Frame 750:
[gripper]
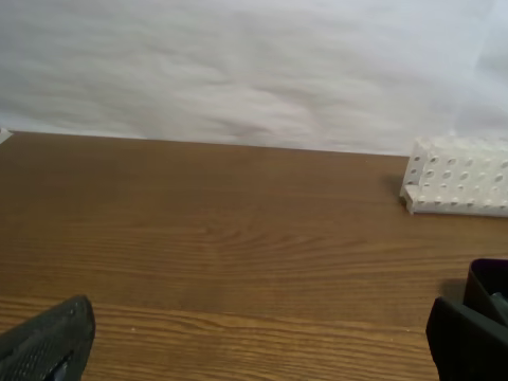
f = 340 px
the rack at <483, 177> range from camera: 0.432 metres
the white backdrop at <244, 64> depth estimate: 0.571 metres
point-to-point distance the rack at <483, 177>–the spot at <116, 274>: 0.453 metres
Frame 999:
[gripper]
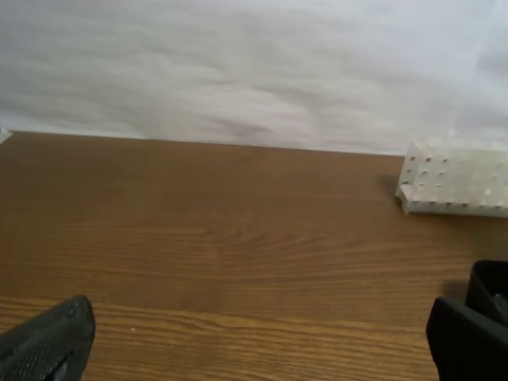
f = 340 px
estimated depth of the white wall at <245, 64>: 0.571 metres
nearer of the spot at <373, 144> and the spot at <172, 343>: the spot at <172, 343>
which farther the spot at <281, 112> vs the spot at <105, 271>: the spot at <281, 112>
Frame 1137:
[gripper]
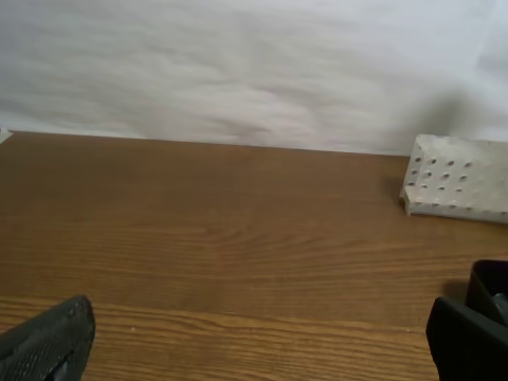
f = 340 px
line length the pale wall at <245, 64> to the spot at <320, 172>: 0.220 metres
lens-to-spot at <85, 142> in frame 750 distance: 0.634 metres
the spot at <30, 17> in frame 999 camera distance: 0.567 metres
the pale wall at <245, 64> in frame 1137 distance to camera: 0.571 metres
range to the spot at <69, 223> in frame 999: 0.419 metres
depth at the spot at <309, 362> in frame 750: 0.270 metres
